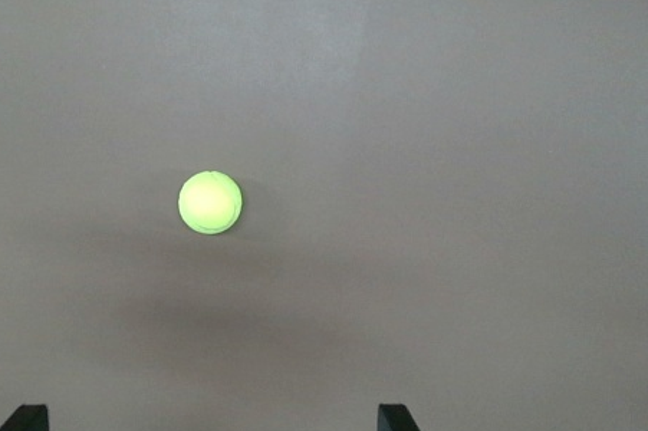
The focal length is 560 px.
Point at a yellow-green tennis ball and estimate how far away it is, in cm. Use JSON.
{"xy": [209, 197], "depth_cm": 56.3}
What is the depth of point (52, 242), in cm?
63.1
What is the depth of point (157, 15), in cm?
58.8
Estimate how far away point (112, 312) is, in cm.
64.2
